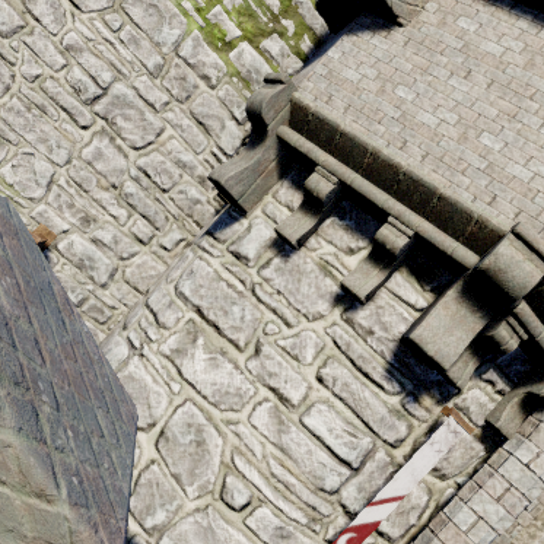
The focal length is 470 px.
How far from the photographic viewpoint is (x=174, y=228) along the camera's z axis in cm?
731

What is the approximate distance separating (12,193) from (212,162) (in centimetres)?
274

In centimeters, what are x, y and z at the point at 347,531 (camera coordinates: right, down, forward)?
(79, 270, 443)

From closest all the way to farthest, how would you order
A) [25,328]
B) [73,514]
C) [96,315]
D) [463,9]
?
[73,514] < [25,328] < [463,9] < [96,315]

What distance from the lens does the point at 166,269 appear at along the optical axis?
285 inches

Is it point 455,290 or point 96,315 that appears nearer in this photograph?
point 455,290

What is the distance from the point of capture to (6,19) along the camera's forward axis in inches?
260

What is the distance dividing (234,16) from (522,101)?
423cm

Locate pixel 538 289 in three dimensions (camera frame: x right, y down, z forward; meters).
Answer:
(2.55, 0.18, 4.33)

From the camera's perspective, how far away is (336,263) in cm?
530

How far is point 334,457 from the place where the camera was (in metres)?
4.63

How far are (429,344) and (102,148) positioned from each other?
206 inches

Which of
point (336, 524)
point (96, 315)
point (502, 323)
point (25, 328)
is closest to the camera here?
point (25, 328)

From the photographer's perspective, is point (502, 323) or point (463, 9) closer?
point (502, 323)

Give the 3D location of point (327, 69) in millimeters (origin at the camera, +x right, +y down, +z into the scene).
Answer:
(654, -2236, 5740)

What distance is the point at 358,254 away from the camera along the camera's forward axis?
525 cm

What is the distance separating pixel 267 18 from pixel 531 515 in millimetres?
7590

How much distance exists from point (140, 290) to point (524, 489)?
19.0ft

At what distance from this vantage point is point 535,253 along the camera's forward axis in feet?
13.4

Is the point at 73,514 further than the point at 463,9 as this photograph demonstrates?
No

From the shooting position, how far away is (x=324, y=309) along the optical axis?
16.8 ft

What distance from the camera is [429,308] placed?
4610mm

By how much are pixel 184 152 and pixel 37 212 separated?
2204 mm
